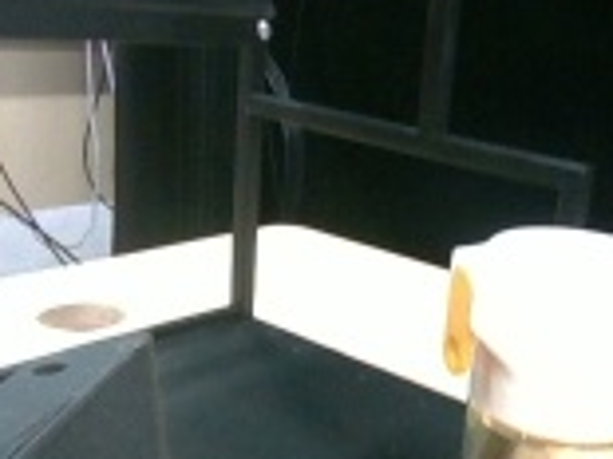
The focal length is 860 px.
The z-distance from the camera to the surface at (555, 29) is 119.4cm.
Looking through the camera, the surface at (433, 381) is about 43.0cm away.
Relative to the camera, the surface at (512, 57) sits at a depth of 124.5cm.
The surface at (219, 433) sits 35.5cm from the camera.
Between the surface at (1, 89) and the surface at (524, 251), the one more in the foreground is the surface at (524, 251).
